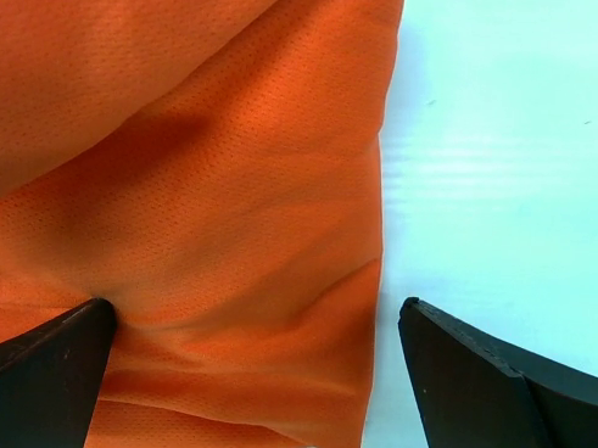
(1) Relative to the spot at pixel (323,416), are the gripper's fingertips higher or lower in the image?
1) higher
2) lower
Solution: 1
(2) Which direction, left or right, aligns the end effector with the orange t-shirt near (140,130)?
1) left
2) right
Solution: 1
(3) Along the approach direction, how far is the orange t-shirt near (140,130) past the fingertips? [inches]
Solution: 0.4 in
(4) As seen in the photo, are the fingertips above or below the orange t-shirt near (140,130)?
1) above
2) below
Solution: 2
